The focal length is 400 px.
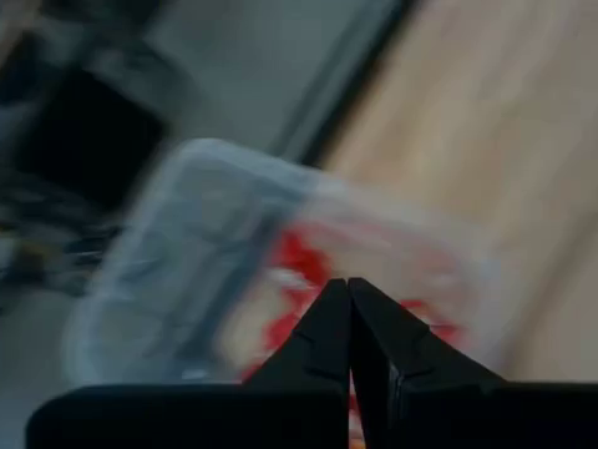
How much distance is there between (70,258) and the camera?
7.857 ft

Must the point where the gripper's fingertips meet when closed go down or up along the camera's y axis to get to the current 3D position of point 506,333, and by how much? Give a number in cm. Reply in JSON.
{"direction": "down", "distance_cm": 5.4}

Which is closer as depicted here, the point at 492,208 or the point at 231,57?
the point at 492,208

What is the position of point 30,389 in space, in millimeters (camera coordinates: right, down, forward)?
(-1457, 896, 2176)

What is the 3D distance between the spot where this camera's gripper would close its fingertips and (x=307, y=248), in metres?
0.287

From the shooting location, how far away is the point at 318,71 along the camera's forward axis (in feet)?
6.045

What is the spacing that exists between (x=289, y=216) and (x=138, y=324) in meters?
0.183

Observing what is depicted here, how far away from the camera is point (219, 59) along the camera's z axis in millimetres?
2404

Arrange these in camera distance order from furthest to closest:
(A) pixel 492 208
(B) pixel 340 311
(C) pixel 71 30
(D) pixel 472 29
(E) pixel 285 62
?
(C) pixel 71 30, (E) pixel 285 62, (D) pixel 472 29, (A) pixel 492 208, (B) pixel 340 311

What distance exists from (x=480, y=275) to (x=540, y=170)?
92 mm

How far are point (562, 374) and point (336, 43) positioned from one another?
1856 millimetres

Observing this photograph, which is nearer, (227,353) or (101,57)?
(227,353)

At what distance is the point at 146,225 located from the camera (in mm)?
296

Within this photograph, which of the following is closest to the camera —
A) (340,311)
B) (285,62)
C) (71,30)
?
(340,311)

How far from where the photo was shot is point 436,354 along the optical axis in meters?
0.065

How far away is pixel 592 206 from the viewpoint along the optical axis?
27.0 cm

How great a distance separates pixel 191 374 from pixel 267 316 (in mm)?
91

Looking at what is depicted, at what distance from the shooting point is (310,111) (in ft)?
5.793

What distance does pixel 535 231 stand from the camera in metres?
0.285

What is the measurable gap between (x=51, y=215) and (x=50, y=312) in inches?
22.67

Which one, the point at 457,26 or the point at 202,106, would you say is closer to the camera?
the point at 457,26

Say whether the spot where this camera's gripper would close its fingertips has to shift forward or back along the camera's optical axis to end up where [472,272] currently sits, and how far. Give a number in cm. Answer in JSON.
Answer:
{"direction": "forward", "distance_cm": 18.9}

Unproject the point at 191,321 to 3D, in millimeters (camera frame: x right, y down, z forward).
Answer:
(-102, 91, 381)

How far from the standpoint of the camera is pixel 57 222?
2.455 metres

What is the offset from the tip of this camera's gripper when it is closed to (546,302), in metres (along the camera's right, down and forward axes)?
(0.153, 0.032, 0.154)

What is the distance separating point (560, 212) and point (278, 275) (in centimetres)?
24.5

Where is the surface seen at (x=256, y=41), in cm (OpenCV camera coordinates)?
(-23.9, -101.6, 225.0)
